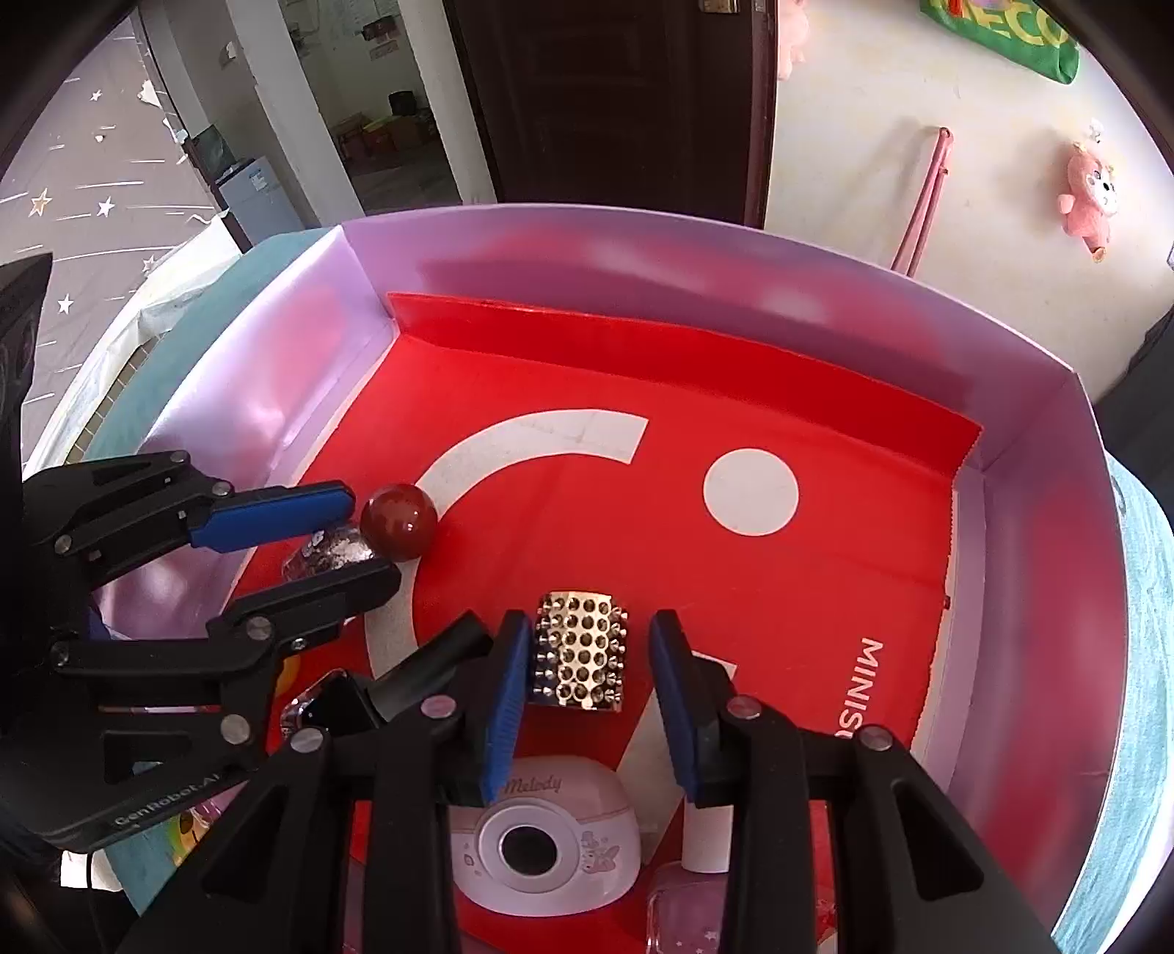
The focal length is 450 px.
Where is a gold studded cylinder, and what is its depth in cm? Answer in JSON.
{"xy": [580, 643], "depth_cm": 11.0}
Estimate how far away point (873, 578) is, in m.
0.12
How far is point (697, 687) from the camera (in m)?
0.09
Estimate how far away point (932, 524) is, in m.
0.12
